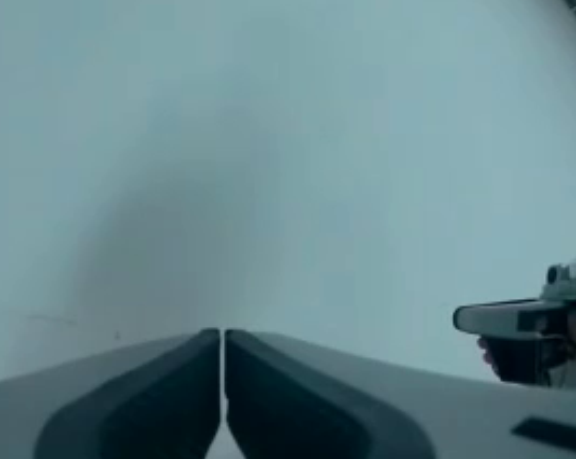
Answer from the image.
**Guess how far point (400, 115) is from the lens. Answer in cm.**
66 cm

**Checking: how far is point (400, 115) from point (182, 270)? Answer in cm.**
53 cm

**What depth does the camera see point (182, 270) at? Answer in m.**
0.46 m

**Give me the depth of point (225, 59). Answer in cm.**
48 cm

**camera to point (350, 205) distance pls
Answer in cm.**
60 cm

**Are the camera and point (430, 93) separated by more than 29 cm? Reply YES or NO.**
YES

